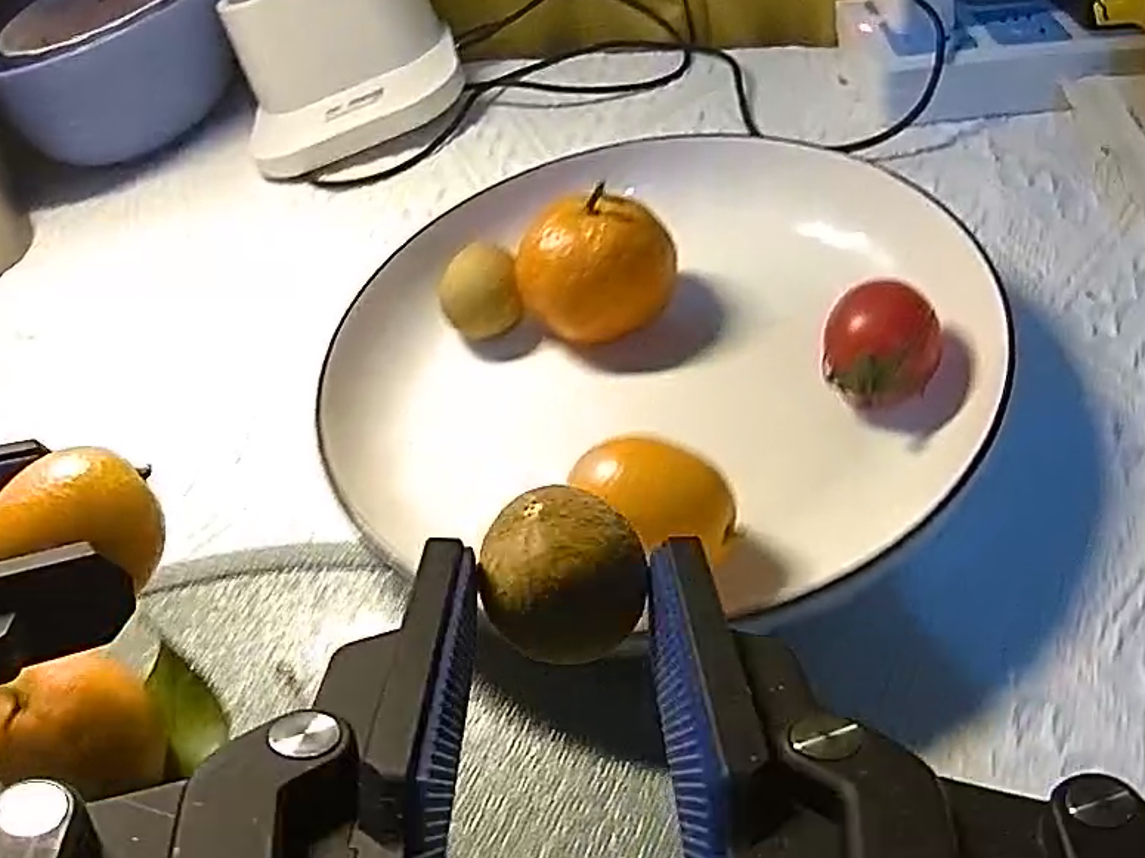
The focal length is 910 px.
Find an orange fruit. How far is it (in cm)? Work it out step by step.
Location: (655, 486)
Edge pixels: (601, 443), (728, 544)
Span in pixels = sqrt((728 - 601)^2 + (544 - 443)^2) = 162 px
Actual span: about 3.4 cm
Distance from the camera = focal length * actual span / span in pixels = 910 * 3.4 / 162 = 19.1 cm
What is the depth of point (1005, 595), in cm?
17.9
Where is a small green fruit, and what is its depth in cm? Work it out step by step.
Location: (480, 291)
Edge pixels: (468, 245), (490, 342)
Span in pixels = sqrt((490 - 468)^2 + (342 - 245)^2) = 99 px
Actual span: about 2.9 cm
Distance from the camera = focal length * actual span / span in pixels = 910 * 2.9 / 99 = 26.7 cm
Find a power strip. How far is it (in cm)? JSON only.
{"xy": [992, 68], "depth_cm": 30.8}
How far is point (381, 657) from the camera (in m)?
0.093
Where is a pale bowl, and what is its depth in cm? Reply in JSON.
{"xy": [108, 70], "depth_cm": 37.0}
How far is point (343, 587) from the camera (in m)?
0.217
